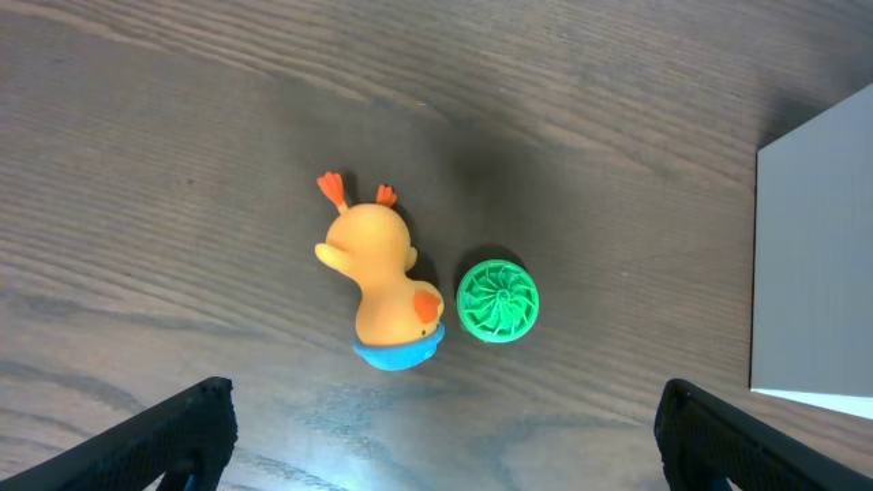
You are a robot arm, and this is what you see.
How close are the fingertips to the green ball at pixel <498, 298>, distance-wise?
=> About 18.0 centimetres straight-line.
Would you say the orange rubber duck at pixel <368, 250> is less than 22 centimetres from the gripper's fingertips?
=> Yes
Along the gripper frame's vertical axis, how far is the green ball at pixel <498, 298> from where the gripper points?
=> In the gripper's own frame, the vertical correction needed to align with the green ball at pixel <498, 298> is 7.5 centimetres down.
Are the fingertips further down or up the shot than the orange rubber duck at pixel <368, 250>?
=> In the shot, the fingertips appear further down.
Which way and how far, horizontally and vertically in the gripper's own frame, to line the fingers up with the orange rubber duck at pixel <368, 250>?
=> It's 4.1 centimetres to the left and 4.3 centimetres down.
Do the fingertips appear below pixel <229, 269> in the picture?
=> Yes.
